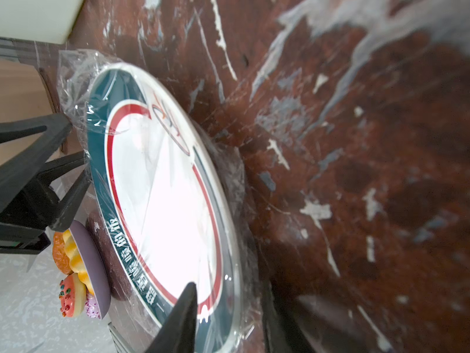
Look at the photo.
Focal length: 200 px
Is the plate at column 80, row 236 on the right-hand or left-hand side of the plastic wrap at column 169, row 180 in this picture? left
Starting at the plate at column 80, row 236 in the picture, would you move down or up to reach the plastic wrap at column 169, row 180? up
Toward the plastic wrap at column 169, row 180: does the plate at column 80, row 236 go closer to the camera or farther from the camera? closer
